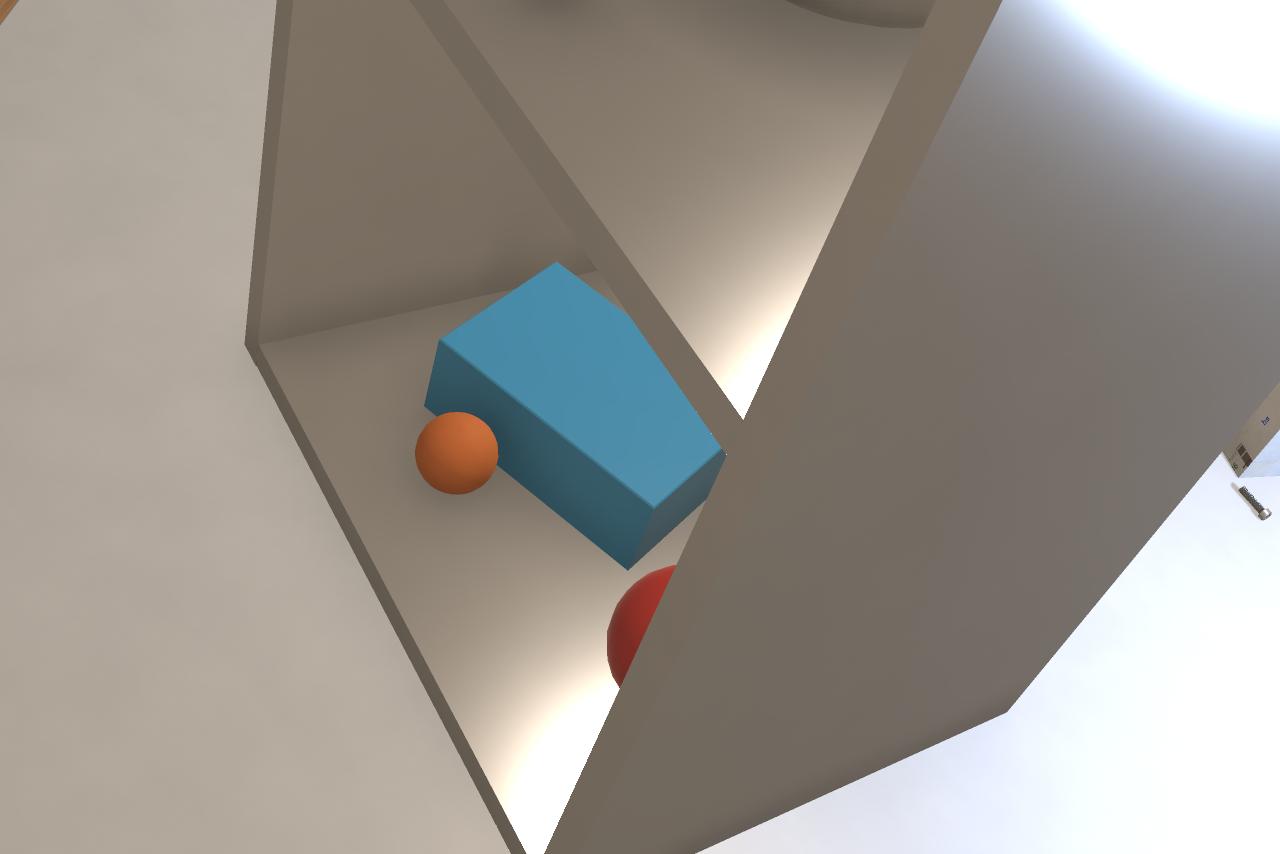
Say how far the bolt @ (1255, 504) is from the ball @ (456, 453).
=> Around 0.525 m
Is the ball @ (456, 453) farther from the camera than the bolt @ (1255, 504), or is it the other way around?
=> The bolt
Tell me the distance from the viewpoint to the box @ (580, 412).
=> Around 0.799 m
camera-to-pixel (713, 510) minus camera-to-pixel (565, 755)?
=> Around -0.241 m
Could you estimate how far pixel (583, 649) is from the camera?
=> Around 0.771 m
